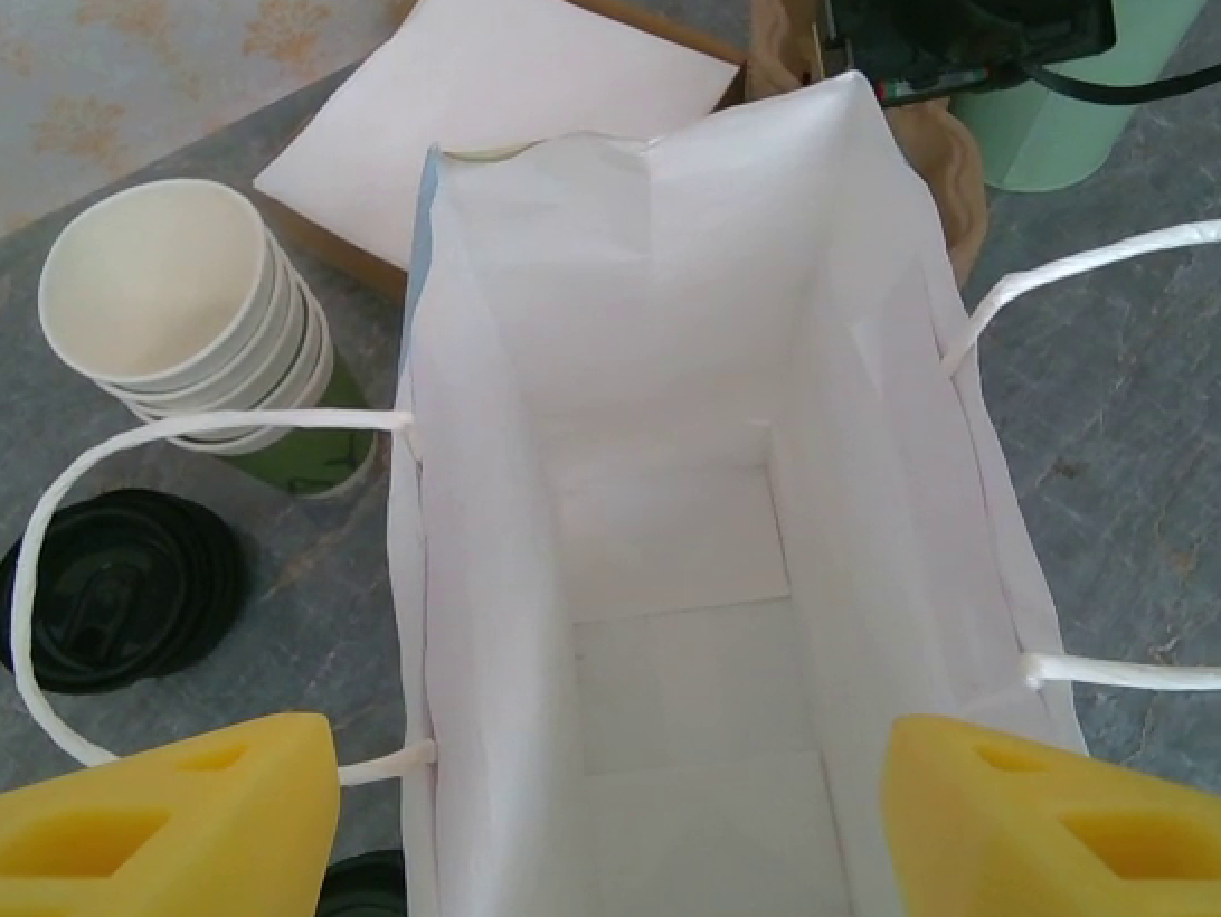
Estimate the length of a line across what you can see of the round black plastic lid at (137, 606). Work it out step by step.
Real size ≈ 8.6 cm
Opposite edges: (128, 490), (143, 673)
Apparent size = sqrt((143 - 128)^2 + (673 - 490)^2) = 184 px
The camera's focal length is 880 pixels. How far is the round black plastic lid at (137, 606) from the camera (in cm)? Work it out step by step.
Depth = focal length * real size / apparent size = 880 * 8.6 / 184 = 41.1 cm
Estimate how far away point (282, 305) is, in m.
0.341
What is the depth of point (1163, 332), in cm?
46.1
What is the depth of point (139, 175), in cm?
58.2
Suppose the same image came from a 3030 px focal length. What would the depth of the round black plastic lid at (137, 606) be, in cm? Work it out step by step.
Depth = focal length * real size / apparent size = 3030 * 8.6 / 184 = 141.6 cm
